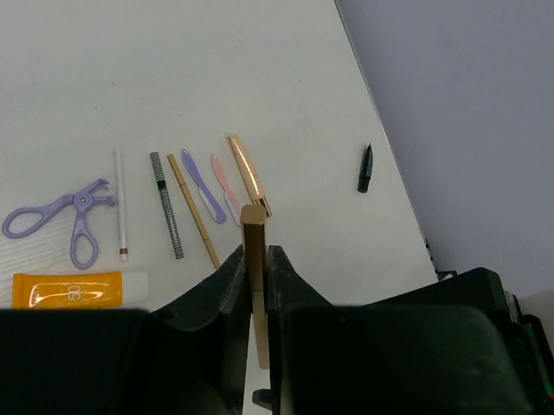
Is it more than 50 cm from the camera to the surface at (69, 202)? Yes or no?
no

does the surface at (309, 191) sit further than 30 cm away from the lens
Yes or no?
yes

Range to the surface at (219, 109) (centimeters)?
46.6

distance camera the surface at (414, 61)
Report lengths in centimeters.
65.0

21 cm: is the surface at (533, 52) farther than that from the camera? Yes or no?
yes

Is the surface at (124, 100) farther from the camera than the surface at (248, 39), or is it the other way around?
surface at (248, 39)

distance the surface at (124, 100) and the surface at (69, 202)
Report lengths in centimeters.
13.8

What distance is there between the surface at (219, 109) and the surface at (414, 61) (centimeters)?
42.1

